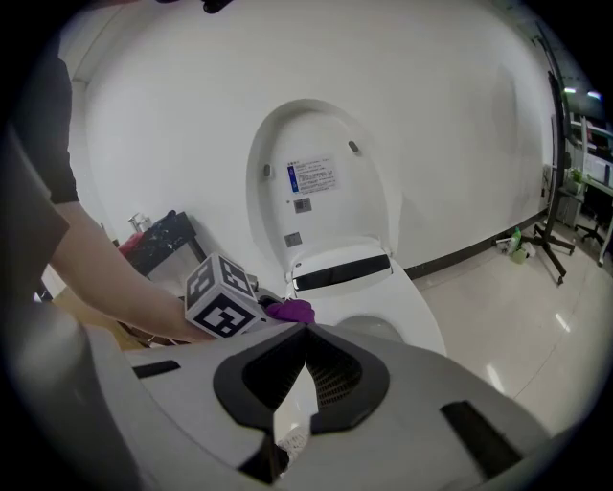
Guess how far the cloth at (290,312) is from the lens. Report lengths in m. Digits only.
0.23
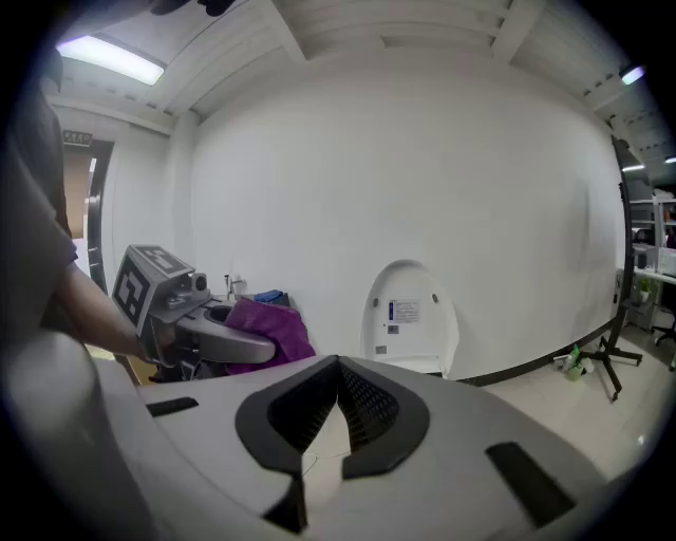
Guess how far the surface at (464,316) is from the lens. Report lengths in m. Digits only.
0.71
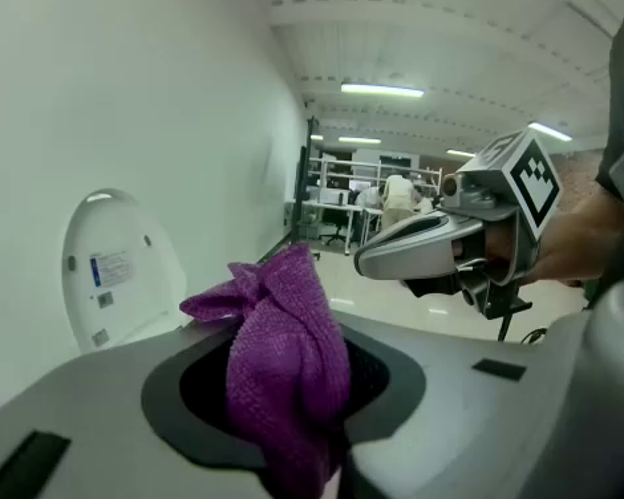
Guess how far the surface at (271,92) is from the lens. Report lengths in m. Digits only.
1.56
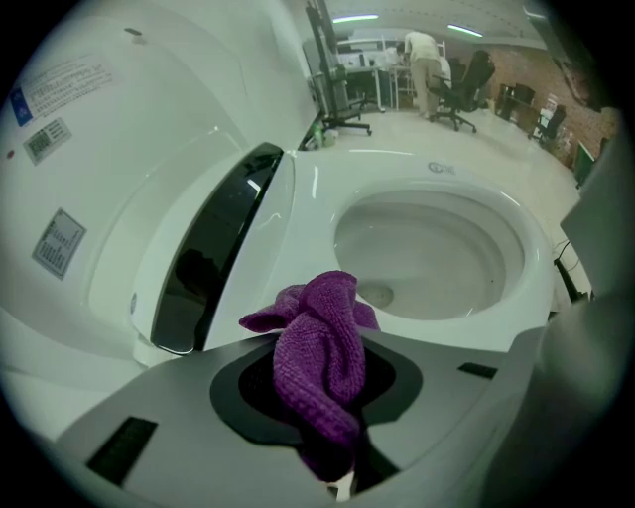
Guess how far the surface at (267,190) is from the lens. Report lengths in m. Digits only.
0.17
